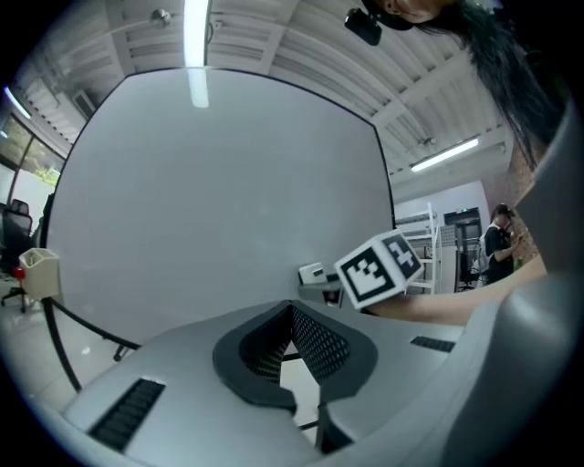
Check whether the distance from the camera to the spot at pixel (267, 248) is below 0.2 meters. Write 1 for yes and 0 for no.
0
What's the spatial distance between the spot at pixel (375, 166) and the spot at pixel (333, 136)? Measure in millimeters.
214
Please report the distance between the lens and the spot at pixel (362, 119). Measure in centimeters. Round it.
50
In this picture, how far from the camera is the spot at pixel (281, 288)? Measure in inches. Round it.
11
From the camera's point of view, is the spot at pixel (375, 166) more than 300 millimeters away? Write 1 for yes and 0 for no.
1
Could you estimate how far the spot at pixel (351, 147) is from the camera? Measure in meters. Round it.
0.43
